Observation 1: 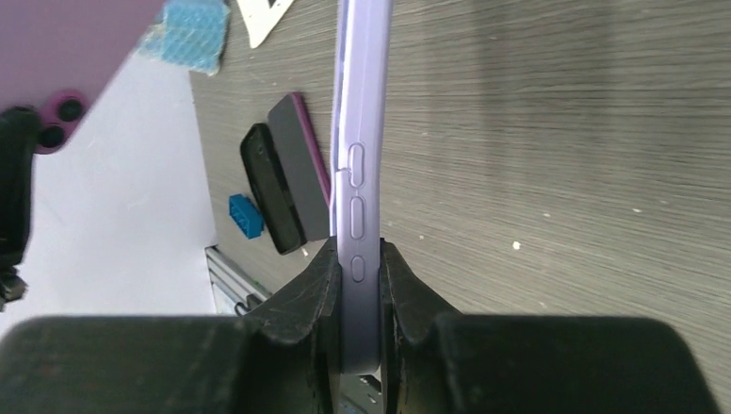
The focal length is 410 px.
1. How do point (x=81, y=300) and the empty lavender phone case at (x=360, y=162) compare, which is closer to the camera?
The empty lavender phone case at (x=360, y=162)
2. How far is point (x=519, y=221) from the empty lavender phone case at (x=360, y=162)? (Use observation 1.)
15.9 cm
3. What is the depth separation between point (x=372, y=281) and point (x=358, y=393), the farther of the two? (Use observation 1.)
33.5 cm
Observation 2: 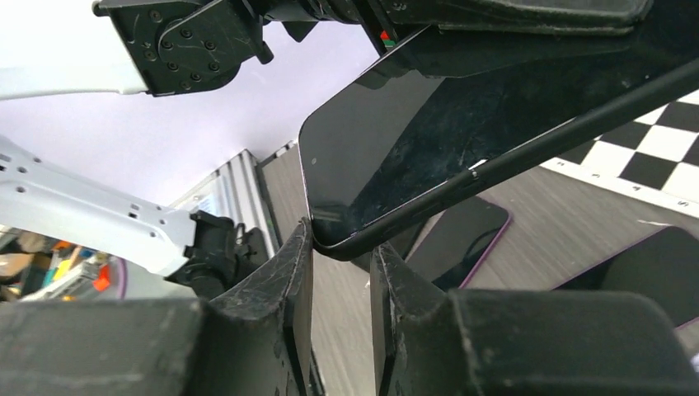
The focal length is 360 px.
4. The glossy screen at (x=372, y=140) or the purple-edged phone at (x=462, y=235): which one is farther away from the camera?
The purple-edged phone
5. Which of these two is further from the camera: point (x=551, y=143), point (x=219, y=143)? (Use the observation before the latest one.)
Point (x=219, y=143)
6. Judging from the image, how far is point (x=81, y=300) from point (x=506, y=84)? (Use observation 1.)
76.1 cm
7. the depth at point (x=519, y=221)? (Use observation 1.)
24.0 cm
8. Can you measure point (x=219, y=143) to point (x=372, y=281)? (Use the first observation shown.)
55.6 cm
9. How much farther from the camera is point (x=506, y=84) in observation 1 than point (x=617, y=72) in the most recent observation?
13.0 cm
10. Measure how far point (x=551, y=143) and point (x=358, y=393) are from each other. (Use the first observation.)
35.0 cm
